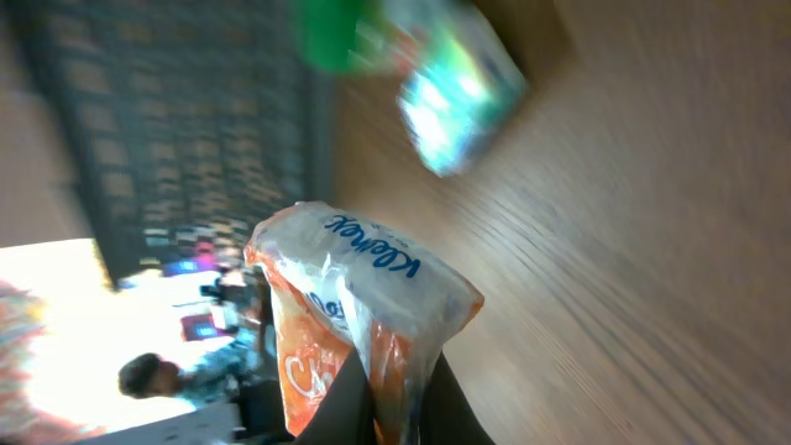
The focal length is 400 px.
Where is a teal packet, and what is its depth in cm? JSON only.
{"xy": [465, 85], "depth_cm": 19.7}
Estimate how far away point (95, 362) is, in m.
2.51
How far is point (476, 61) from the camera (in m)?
0.19
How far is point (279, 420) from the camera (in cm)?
45.7
